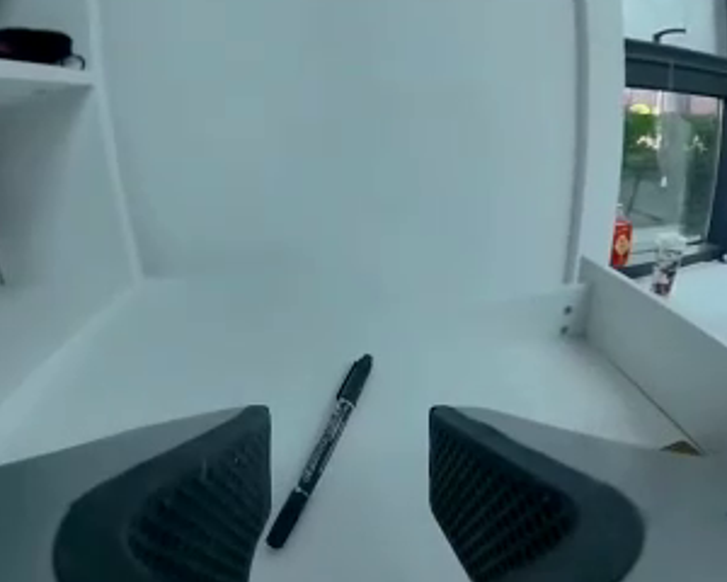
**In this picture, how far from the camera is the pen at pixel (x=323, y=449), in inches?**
7.8 in.

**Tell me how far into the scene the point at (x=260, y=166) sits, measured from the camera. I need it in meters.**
0.506 m.

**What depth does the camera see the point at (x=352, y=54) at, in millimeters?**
459 mm.

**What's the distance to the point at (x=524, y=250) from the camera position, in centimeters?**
66.5 cm.

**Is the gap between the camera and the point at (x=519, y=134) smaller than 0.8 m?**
Yes.

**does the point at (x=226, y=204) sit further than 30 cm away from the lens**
Yes.

